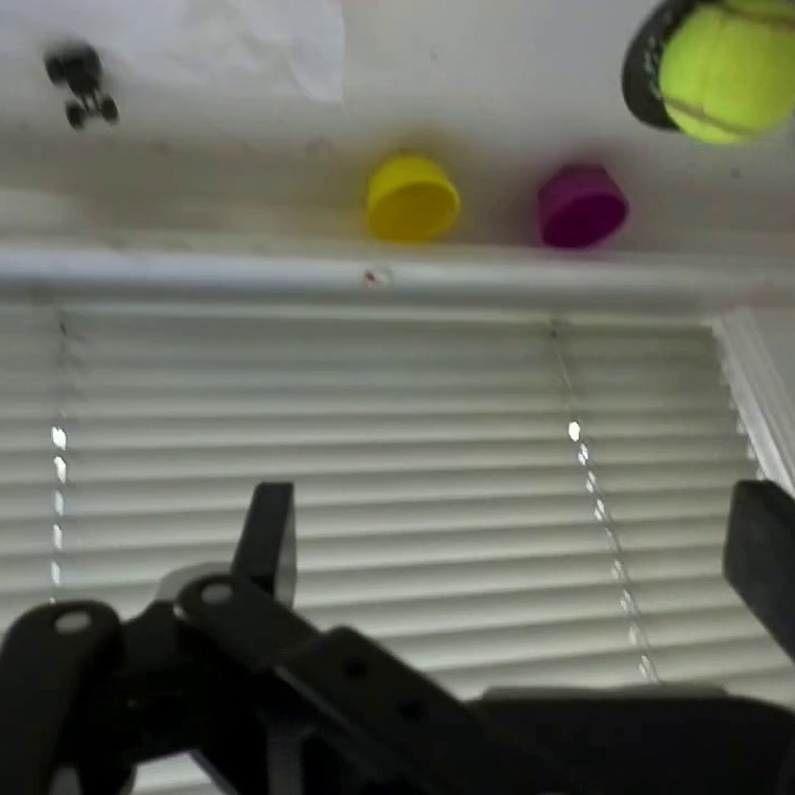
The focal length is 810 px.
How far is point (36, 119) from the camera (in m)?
0.46
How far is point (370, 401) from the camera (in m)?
0.55
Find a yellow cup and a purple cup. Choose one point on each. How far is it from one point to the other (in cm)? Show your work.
Yellow cup: at (413, 199), depth ≈ 51.4 cm
Purple cup: at (583, 207), depth ≈ 54.5 cm
Difference across the image ≈ 11.6 cm
Depth difference = 54.5 - 51.4 = 3.1 cm
Distance = √(difference across the image² + depth difference²) = √(11.6² + 3.1²) = 12.0 cm
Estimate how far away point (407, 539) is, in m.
0.50
